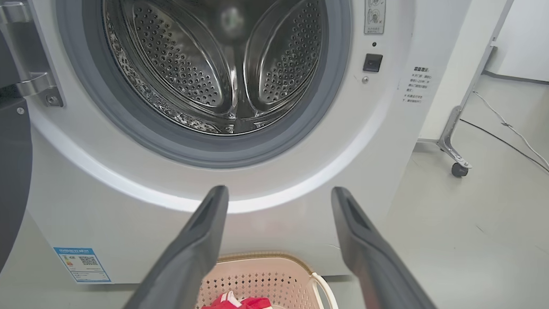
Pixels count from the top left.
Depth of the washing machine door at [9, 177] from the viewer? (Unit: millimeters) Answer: 270 millimeters
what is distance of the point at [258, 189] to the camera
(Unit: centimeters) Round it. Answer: 43 centimeters
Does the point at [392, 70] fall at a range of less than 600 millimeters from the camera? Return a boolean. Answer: True
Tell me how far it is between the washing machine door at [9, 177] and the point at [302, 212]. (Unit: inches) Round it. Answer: 15 inches
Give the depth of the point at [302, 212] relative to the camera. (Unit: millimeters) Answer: 456 millimeters
